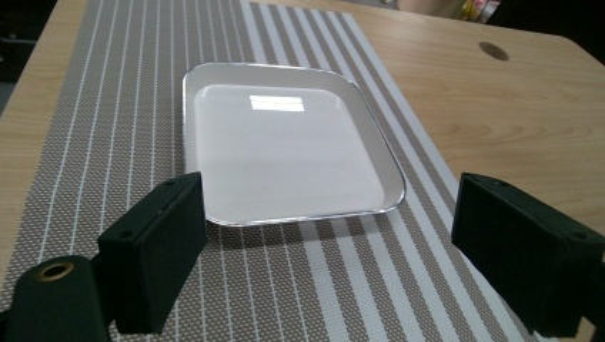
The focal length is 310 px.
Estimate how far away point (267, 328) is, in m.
0.161
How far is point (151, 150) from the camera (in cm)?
20.9
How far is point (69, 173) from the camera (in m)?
0.186
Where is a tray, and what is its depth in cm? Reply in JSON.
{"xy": [288, 151], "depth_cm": 23.8}
